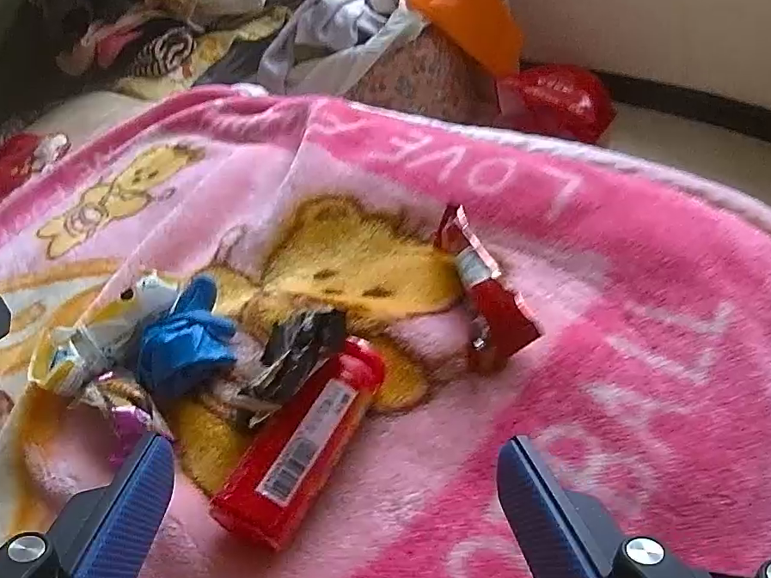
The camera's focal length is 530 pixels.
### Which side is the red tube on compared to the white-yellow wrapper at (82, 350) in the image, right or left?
Right

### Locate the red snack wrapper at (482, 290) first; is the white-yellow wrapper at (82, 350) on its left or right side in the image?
Left

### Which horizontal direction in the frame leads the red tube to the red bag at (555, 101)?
Right

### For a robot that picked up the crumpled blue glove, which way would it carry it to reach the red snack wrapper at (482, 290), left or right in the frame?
Right

